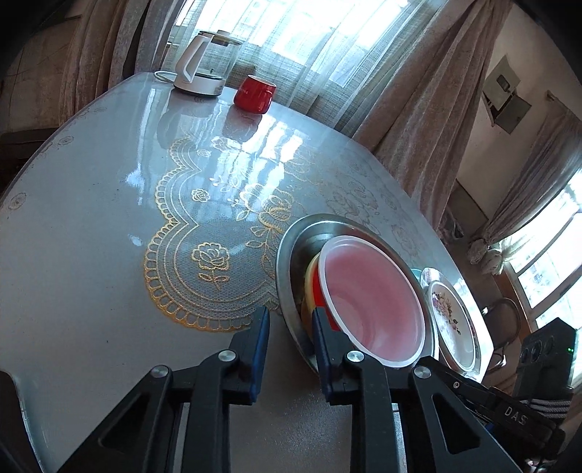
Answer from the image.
1. How far would I have to move to get from pixel (274,306) to pixel (140,359) in a straight line (inches)? Number only.
4.4
2. What's the camera depth reading for pixel (187,332) (inches)? Number only.
5.1
3. From where this photo was taken, how far away is pixel (140,359) (inches)? Number only.
4.0
4. Give me the range from the camera to pixel (208,214). (in inches) Number only.
8.0
5. Estimate depth: pixel (284,100). (in inches) Number only.
33.7
6. Is it pixel (274,306) or pixel (151,115) that's farther from the camera?
pixel (151,115)
7. What's the distance from my viewpoint to pixel (459,273) (inches)? Number only.
21.2
8. What is the Euclidean distance between pixel (284,100) and pixel (187,332) (inches)? Number only.
41.5
